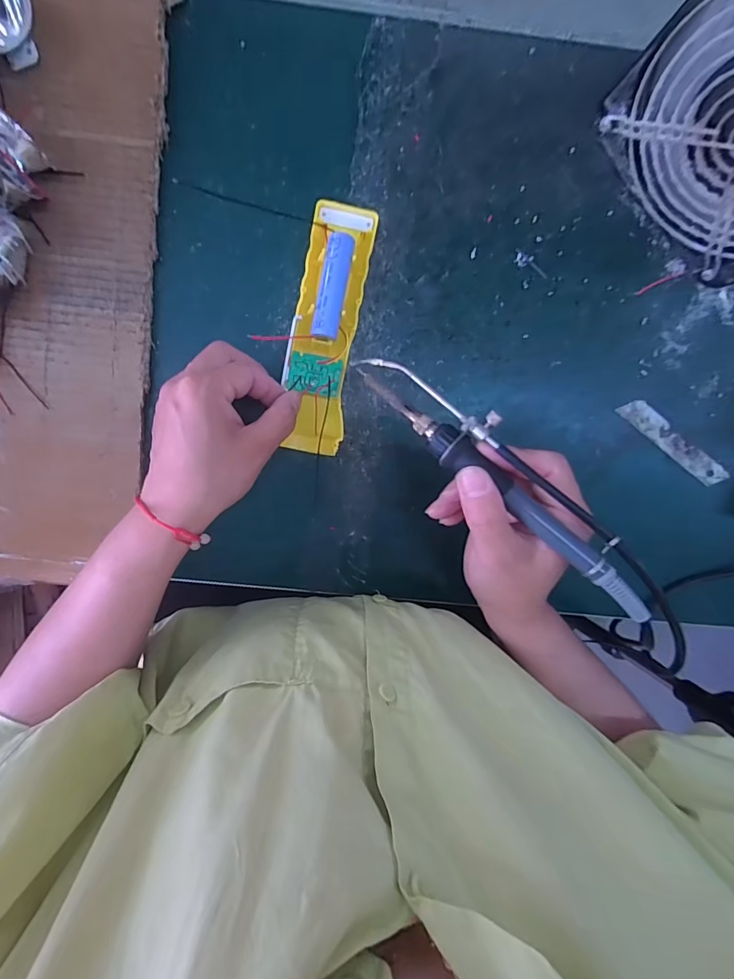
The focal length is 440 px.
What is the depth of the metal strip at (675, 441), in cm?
33.2
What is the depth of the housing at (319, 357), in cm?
29.5
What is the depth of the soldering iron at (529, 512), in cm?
24.1
